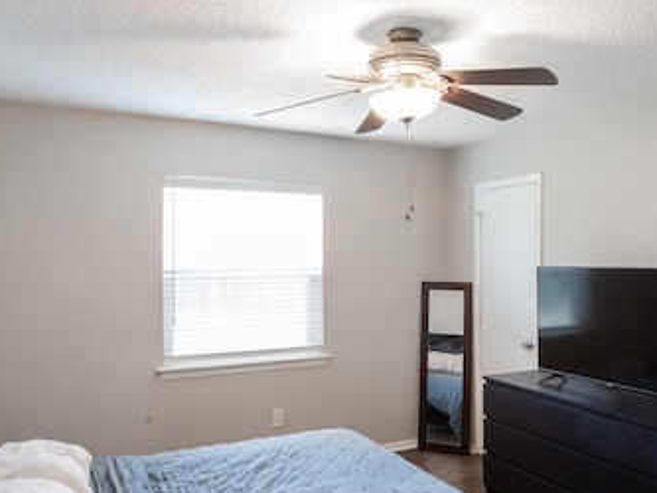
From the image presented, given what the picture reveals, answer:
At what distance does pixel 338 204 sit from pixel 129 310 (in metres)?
1.68

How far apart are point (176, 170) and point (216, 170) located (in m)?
0.26

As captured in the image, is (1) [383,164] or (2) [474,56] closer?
(2) [474,56]

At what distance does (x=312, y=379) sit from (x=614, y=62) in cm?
291

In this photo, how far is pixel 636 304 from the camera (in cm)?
301

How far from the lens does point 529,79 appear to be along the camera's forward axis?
222 centimetres

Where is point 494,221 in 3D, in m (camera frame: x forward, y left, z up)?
(4.52, -1.27, 0.18)

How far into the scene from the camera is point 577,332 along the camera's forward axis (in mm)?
3359

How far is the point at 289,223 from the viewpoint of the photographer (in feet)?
14.8

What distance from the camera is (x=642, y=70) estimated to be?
2.93 m

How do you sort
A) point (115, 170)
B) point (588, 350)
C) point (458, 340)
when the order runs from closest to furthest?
1. point (588, 350)
2. point (115, 170)
3. point (458, 340)

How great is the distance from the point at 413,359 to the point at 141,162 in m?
2.54

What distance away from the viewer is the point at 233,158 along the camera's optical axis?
4.30m

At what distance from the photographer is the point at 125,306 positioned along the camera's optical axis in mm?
3987

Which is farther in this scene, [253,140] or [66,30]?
[253,140]

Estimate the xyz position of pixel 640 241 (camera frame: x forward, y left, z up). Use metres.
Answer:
(3.35, -1.80, 0.03)

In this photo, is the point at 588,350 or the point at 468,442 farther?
the point at 468,442

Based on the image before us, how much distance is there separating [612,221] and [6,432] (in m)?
3.85

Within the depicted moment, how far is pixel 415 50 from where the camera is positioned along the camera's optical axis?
233 centimetres

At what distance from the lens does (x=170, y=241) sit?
4.14 meters

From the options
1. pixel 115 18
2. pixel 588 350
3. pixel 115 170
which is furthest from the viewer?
pixel 115 170

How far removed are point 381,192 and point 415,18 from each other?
245 centimetres

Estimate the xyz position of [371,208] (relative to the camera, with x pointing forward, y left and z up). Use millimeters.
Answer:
(4739, -353, 295)
